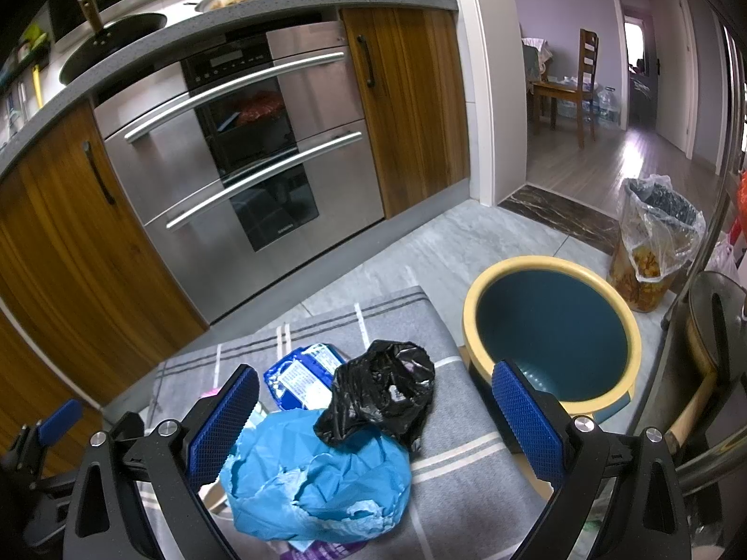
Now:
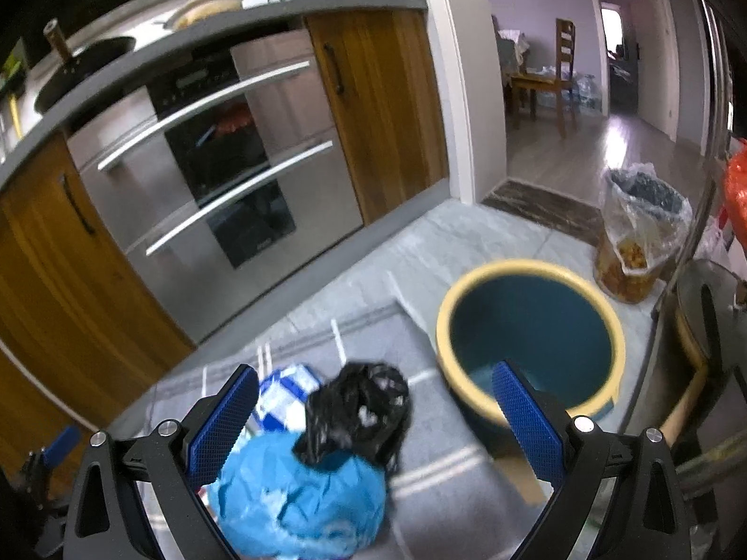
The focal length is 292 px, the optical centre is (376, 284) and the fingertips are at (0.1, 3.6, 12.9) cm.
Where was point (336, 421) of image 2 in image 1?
[366, 397]
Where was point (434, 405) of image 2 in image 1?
[457, 391]
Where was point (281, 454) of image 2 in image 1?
[302, 432]
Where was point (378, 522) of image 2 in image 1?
[403, 505]
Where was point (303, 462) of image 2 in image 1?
[325, 440]
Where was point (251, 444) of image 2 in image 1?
[268, 421]
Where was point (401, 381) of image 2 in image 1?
[429, 362]
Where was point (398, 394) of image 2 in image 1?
[424, 376]
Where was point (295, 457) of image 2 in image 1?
[317, 435]
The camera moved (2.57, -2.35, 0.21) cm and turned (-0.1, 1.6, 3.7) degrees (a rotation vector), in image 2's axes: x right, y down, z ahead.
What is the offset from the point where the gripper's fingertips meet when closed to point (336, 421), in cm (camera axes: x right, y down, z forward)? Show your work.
In image 1: (366, 397)
Lens distortion: too large to triangulate
Depth ~ 22.9 cm
Right of the camera ~ -3.4 cm
Down from the camera ~ 11.8 cm
Offset = (right, down, depth) - fingertips = (-3.4, 11.8, 22.9) - (0.1, 3.6, 12.9) = (-3.5, 8.2, 10.0) cm
Between the fingers? no
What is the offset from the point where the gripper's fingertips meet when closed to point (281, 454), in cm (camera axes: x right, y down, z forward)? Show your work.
In image 1: (302, 432)
Lens distortion: too large to triangulate
Depth ~ 25.2 cm
Right of the camera ~ -9.8 cm
Down from the camera ~ 17.6 cm
Offset = (right, down, depth) - fingertips = (-9.8, 17.6, 25.2) - (0.1, 3.6, 12.9) = (-9.9, 14.0, 12.3) cm
Between the fingers? no
